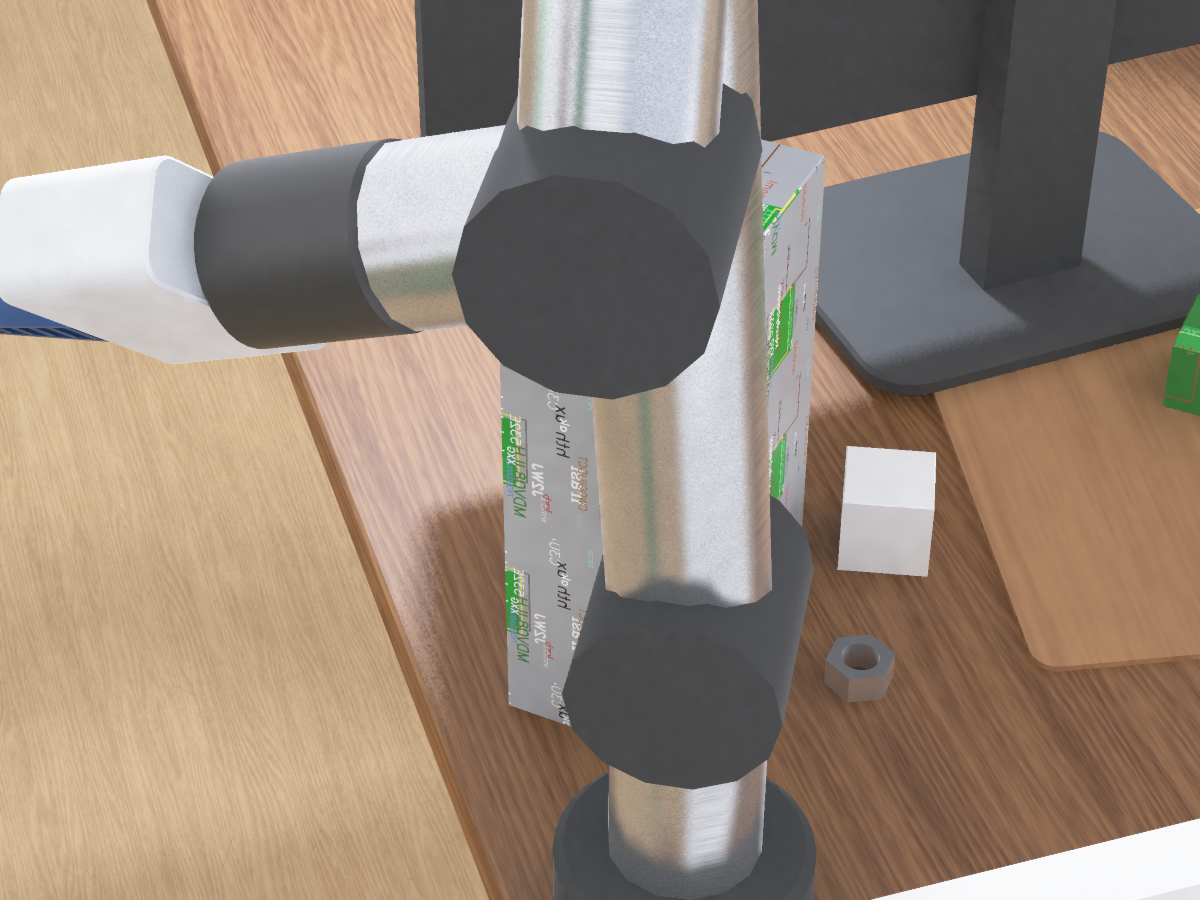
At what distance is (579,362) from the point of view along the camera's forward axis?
30.47 inches

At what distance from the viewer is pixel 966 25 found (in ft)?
4.174

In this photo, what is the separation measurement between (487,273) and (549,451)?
10.96 inches

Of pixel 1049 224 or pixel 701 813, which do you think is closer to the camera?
pixel 701 813

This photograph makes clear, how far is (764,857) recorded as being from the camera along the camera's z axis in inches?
40.10

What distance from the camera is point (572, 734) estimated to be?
1118mm

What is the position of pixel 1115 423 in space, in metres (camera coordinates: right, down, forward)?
(0.242, -0.012, 1.276)

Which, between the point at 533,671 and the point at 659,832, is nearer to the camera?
the point at 659,832

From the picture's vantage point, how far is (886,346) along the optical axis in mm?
1306

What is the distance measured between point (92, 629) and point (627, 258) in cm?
175.5

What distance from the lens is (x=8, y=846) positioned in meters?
2.224

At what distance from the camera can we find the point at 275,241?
2.666ft

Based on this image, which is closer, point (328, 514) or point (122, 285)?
point (122, 285)

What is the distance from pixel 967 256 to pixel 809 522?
200mm

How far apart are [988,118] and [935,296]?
9.6 centimetres

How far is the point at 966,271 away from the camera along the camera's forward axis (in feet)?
4.443

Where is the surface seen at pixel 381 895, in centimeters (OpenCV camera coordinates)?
(-17.6, 35.8, 218.4)

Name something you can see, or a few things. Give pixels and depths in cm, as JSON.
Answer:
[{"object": "nut", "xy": [862, 657], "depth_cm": 114.6}]
